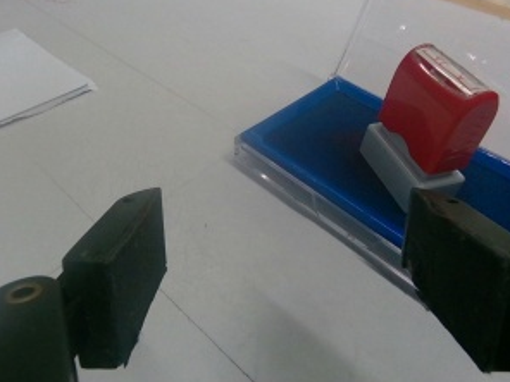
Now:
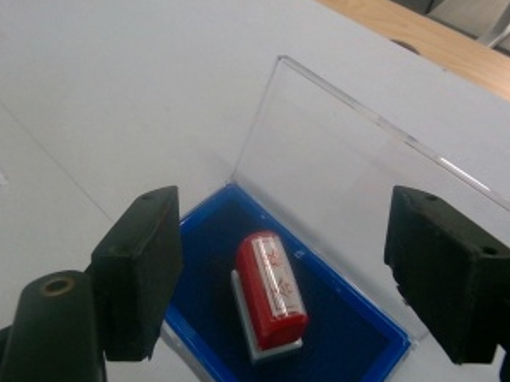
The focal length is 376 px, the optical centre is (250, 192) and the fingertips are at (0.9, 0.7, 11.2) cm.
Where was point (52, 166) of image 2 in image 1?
[142, 78]
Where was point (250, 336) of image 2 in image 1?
[409, 169]
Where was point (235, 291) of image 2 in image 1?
[375, 145]
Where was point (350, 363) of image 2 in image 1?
out of view
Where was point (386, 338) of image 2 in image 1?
out of view
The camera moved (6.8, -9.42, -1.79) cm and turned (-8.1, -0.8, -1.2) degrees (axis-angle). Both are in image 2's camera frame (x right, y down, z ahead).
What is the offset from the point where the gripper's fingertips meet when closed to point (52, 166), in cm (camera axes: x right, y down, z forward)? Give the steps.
In image 1: (142, 78)
Lens distortion: small
Corrected for the turn = (142, 78) rotated by (8.1, 0.8, 1.2) degrees = (145, 15)
Disparity in y = 15 - 166 = -151 px
Pixels from centre = 15 - 192 = -177 px
Depth = (focal length * move down - pixels from centre * move ahead) / disparity = (376 * (-9.42) - (-177) * (-1.79)) / (-151) = (-3541.92 - 316.83) / (-151) = -3858.75 / (-151) = 25.6 cm
Right of the camera = (x - centre x) * depth / focal length = (52 - 250) * 25.6 / 376 = -13.5 cm
Down from the camera = (y - centre y) * depth / focal length = (166 - 192) * 25.6 / 376 = -1.8 cm
From the fingertips = (right, down, depth) - fingertips = (-13.5, -1.8, 25.6) - (0.9, 0.7, 11.2) = (-14.4, -2.5, 14.4) cm
Between the fingers? no
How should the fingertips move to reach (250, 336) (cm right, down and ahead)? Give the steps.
In image 1: (409, 169)
Lens distortion: small
Corrected for the turn = (409, 169) rotated by (8.1, 0.8, 1.2) degrees = (419, 118)
Disparity in y = 118 - 336 = -218 px
Pixels from centre = 118 - 192 = -74 px
Depth = (focal length * move down - pixels from centre * move ahead) / disparity = (376 * (-9.42) - (-74) * (-1.79)) / (-218) = (-3541.92 - 132.46) / (-218) = -3674.38 / (-218) = 16.9 cm
Right of the camera = (x - centre x) * depth / focal length = (250 - 250) * 16.9 / 376 = 0.0 cm
Down from the camera = (y - centre y) * depth / focal length = (336 - 192) * 16.9 / 376 = 6.5 cm
From the fingertips = (right, down, depth) - fingertips = (0.0, 6.5, 16.9) - (0.9, 0.7, 11.2) = (-0.9, 5.8, 5.7) cm
Between the fingers? no
